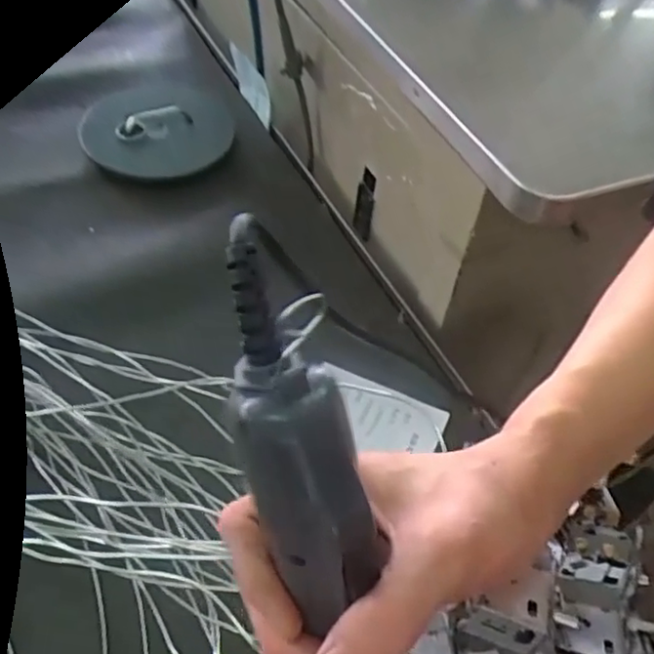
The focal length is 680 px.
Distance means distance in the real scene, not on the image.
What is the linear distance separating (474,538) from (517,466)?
3.9 cm

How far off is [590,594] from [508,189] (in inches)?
8.68

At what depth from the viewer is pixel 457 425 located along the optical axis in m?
0.51

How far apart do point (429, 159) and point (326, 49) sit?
0.572ft

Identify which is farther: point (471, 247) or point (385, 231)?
point (385, 231)

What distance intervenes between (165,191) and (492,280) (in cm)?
31.2

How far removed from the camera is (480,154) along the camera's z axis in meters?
0.39

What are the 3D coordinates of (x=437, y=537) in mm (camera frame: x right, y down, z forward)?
(36, 69, 222)

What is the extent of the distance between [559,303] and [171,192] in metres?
0.36

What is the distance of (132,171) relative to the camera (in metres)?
0.64

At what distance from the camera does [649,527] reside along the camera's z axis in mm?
524

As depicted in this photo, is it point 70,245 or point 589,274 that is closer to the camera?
point 589,274

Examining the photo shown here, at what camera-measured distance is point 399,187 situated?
557 mm

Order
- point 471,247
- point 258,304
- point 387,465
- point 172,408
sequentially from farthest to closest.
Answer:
1. point 471,247
2. point 172,408
3. point 387,465
4. point 258,304

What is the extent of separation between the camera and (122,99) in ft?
2.22

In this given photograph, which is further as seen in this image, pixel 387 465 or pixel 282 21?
pixel 282 21

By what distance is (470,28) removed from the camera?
71.3 cm

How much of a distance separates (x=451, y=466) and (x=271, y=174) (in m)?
0.47

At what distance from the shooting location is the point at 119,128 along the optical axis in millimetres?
651

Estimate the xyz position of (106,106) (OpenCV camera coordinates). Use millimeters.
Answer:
(-216, -216, 665)

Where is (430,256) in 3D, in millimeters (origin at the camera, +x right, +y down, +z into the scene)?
(83, -56, 541)

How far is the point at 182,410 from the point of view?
407 millimetres

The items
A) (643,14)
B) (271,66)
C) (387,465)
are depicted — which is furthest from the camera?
(643,14)
